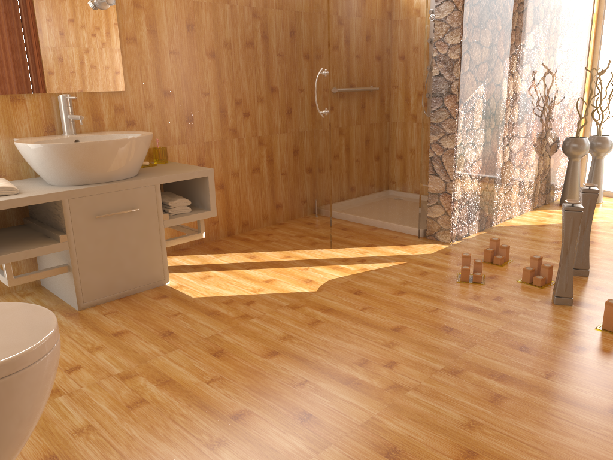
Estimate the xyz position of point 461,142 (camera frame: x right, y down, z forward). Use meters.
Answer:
(0.93, -0.53, 3.18)

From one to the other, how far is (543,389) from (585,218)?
1.26m

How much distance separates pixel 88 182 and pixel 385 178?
289cm

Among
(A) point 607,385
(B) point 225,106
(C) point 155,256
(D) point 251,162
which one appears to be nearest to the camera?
(A) point 607,385

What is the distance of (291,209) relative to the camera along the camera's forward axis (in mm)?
4031

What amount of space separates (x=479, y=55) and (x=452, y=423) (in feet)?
7.59

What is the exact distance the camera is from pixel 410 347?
2078 millimetres

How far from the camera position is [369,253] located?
3214mm

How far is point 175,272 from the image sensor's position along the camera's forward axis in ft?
9.77

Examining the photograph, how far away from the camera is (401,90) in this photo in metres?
4.54

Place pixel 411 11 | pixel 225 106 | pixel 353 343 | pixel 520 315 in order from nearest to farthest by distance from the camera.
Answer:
pixel 353 343 → pixel 520 315 → pixel 225 106 → pixel 411 11

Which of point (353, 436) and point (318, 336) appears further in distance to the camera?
point (318, 336)

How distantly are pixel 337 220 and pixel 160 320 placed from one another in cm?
191

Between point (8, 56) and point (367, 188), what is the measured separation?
291 cm

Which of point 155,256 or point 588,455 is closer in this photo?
point 588,455

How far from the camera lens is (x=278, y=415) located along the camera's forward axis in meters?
1.67

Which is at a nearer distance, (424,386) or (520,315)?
(424,386)

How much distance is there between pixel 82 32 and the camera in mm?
2749

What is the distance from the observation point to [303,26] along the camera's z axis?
3.79 metres

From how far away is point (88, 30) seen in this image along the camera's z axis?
2.77 m

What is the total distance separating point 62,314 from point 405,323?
1.56m

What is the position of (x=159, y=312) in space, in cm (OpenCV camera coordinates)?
(-68, 38, 245)

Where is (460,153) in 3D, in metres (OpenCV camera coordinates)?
(0.92, -0.46, 3.19)
